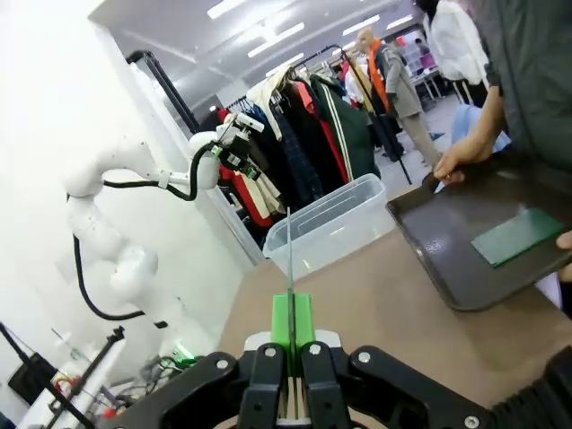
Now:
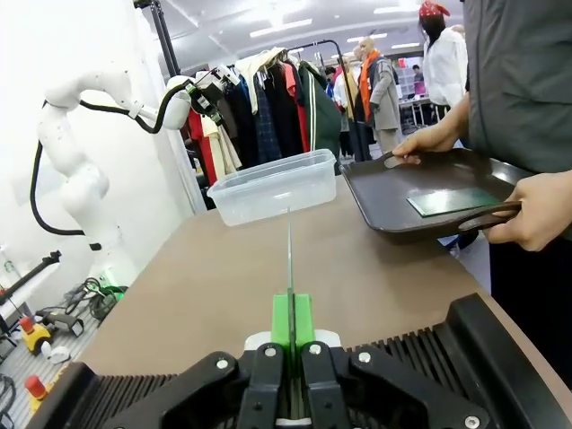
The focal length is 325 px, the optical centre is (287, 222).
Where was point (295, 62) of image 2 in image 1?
[305, 77]
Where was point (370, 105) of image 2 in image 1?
[387, 96]
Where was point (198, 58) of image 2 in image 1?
[204, 91]
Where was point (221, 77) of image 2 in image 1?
[243, 127]
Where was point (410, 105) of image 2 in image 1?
[422, 81]
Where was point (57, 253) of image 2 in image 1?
[120, 329]
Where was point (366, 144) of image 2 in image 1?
[393, 134]
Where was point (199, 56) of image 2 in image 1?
[205, 89]
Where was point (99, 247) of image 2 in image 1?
[165, 324]
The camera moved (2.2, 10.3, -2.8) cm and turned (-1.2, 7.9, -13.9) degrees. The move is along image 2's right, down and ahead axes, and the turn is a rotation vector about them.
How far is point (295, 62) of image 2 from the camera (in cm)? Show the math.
Match in image 1: (305, 77)
Lens distortion: too large to triangulate
Depth by eye ≈ 186.7 cm
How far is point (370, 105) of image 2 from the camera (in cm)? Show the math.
Match in image 1: (387, 96)
Lens distortion: too large to triangulate
Depth by eye ≈ 323.5 cm
